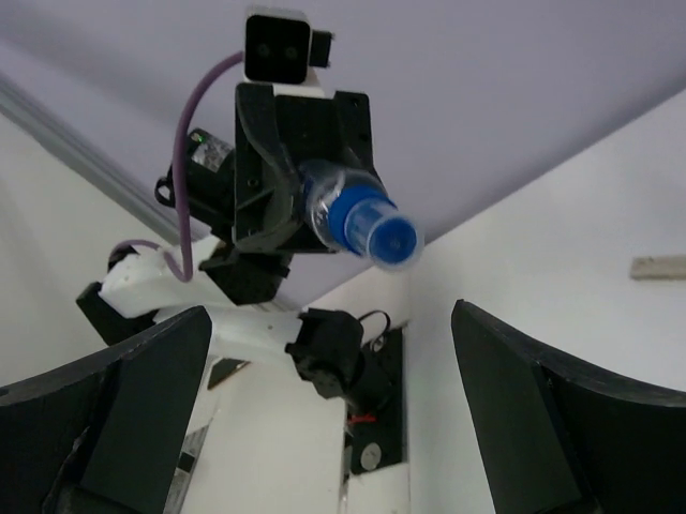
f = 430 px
How far back from the lens is the point at (x=93, y=30)? [millimeters] Use a full sentence.
In this image, the depth of the point at (x=93, y=30) is roughly 559mm.
How far is the point at (x=42, y=323) from me, looking through this camera? [millimeters] Use a full sentence.
The point at (x=42, y=323) has a depth from the camera of 988mm.
How far do you reckon the point at (x=575, y=262) is from the point at (x=629, y=337)? [millimeters] Use a full sentence.
The actual distance between the point at (x=575, y=262) and the point at (x=629, y=337) is close to 117mm.
does the point at (x=263, y=287) exceed 300mm in distance from the camera
yes
Checking: how far is the point at (x=130, y=224) from my camera right now? [millimeters] Use a full sentence.
The point at (x=130, y=224) appears at a camera distance of 807mm.
Is the point at (x=575, y=262) nearer to the camera than the point at (x=51, y=59), or the other way round? Use a full sentence.
Of the point at (x=51, y=59) and the point at (x=575, y=262), the lower depth value goes to the point at (x=575, y=262).
distance from camera to the point at (x=629, y=337)? [millimeters] Use a full sentence.
The z-distance from the camera to the point at (x=629, y=337) is 372mm.
